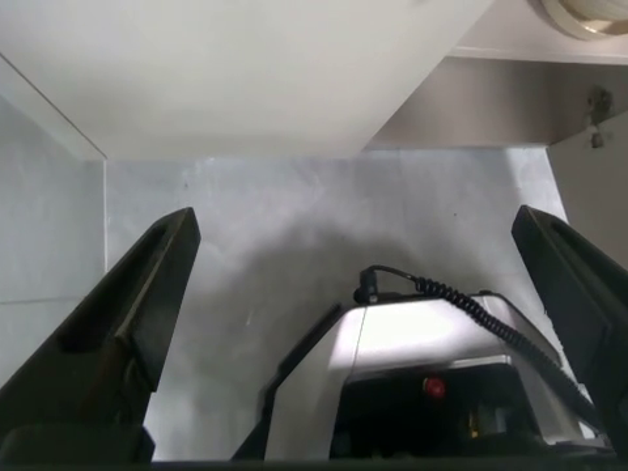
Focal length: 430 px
Estimate the camera's range to the point at (326, 357).
A) 574 mm
B) 1147 mm
A)
How far is the point at (533, 321) from where the picture was taken?
A) 1841 mm
B) 887 mm
B)
Can you measure the point at (186, 423) to the point at (177, 47)?
A) 630 mm
B) 431 mm
C) 921 mm
A)
Where along the depth axis is the point at (177, 47), counting from the camera?
A) 375 mm
B) 1244 mm
C) 560 mm
D) 835 mm
A)
